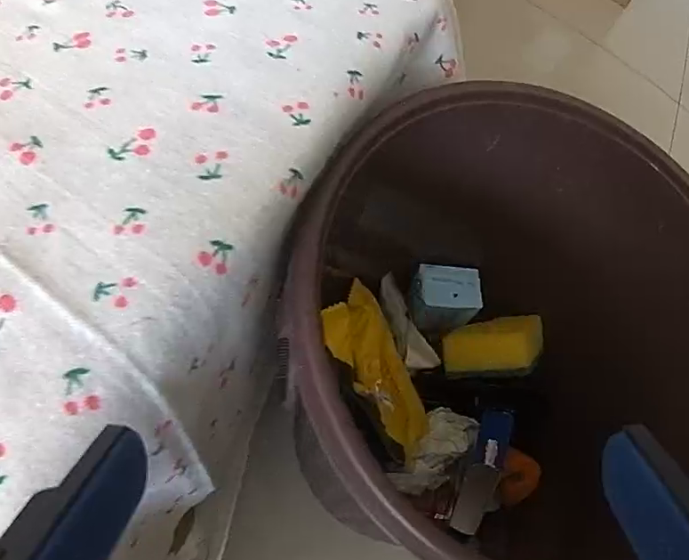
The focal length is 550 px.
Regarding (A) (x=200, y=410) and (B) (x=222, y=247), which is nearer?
(B) (x=222, y=247)

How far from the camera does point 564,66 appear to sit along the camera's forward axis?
0.776 meters

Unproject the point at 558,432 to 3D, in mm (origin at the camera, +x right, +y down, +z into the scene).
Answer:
(173, 124, 408)

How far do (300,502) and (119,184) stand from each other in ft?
1.140

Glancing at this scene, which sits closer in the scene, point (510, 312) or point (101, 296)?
point (101, 296)

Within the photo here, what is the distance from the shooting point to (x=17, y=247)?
0.150 meters

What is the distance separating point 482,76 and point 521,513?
1.879 feet

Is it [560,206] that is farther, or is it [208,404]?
[560,206]

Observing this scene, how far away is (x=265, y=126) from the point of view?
0.624 ft

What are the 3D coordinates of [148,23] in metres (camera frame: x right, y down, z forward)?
(-0.088, -0.113, 0.213)

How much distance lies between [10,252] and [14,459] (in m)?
0.065

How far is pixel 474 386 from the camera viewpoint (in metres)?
0.410

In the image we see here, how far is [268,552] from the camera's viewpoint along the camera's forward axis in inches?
16.15

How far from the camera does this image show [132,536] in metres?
0.176

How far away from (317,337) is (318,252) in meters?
0.034

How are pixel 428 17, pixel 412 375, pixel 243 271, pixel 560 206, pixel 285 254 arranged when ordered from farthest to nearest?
pixel 412 375 → pixel 560 206 → pixel 428 17 → pixel 285 254 → pixel 243 271

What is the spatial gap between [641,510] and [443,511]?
1.135 ft

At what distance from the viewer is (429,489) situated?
400 millimetres

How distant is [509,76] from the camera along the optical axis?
0.727 meters

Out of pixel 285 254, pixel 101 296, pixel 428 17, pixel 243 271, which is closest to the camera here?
pixel 101 296

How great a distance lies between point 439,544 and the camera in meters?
0.165

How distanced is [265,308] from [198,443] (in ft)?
0.194

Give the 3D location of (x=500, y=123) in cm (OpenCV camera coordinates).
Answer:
(8.7, -8.8, 28.9)
